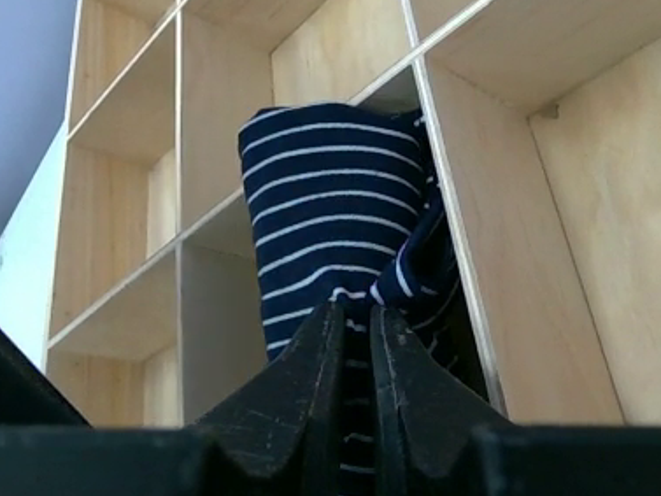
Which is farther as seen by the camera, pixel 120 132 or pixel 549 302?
pixel 120 132

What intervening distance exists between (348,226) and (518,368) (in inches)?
1.90

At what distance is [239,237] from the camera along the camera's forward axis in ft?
0.764

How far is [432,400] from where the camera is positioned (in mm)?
91

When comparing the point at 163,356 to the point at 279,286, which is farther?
the point at 163,356

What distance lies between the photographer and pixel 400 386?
0.097 meters

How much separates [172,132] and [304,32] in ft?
0.312

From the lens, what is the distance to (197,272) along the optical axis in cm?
23.2

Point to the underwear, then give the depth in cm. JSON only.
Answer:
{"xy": [326, 197], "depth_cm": 16.0}

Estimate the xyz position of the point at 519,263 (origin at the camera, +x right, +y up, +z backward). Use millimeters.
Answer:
(43, -4, -154)

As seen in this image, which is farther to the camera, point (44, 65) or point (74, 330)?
point (44, 65)

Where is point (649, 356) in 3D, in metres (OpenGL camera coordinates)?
(0.072, -0.025, -0.153)

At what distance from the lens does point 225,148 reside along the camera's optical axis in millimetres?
267

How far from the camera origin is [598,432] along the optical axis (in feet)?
0.111

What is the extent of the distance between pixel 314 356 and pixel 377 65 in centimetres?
16.5

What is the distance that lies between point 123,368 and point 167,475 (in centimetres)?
30.3

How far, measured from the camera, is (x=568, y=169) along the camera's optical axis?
7.10 inches

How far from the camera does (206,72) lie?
0.914 ft
